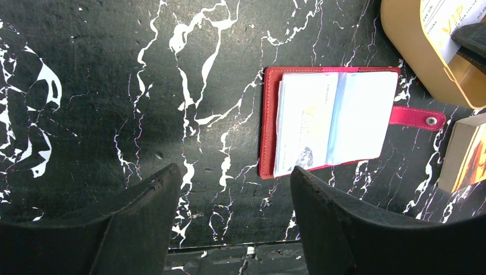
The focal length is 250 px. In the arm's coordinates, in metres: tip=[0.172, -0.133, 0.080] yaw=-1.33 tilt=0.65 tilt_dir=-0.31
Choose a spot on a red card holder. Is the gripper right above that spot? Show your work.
Red card holder: pixel (426, 120)
Spot straight below the gripper: (205, 136)
Gap right in the picture ≈ 0.237 m
Gap up in the picture ≈ 0.001 m
Picture right, in the arm's axes = (cos(yaw), sin(yaw)) = (cos(-1.33), sin(-1.33)) = (0.238, -0.971)
Picture up, in the arm's axes = (-sin(yaw), cos(yaw)) = (0.971, 0.238)
Move = gap right × picture right + gap up × picture up = 0.237 × (0.238, -0.971) + 0.001 × (0.971, 0.238) = (0.057, -0.230) m
Target = tip + move = (0.172, -0.133) + (0.057, -0.230) = (0.229, -0.363) m
Distance to move = √(0.057² + (-0.230)²) = 0.237 m
Lined up (within 0.02 m)? 0.237 ≥ 0.02, so no
